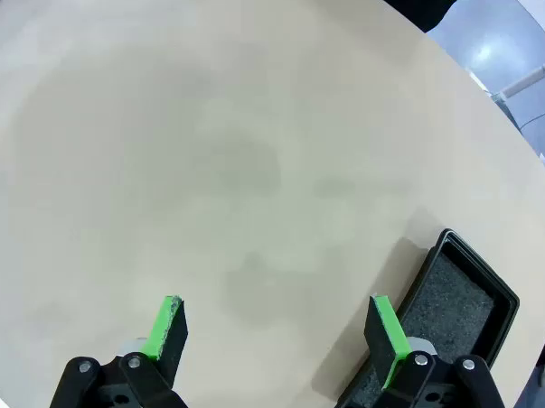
I need to know: is the surface at (366, 3) over 60 cm from the camera?
Answer: no
please estimate depth for the surface at (204, 13)
In cm, please. Digits only.
Answer: 27.7
Which one's nearer, the surface at (187, 143) or the surface at (355, 61)?
Answer: surface at (187, 143)
Which is farther out, the surface at (94, 26) or the surface at (407, 67)?
Answer: surface at (407, 67)
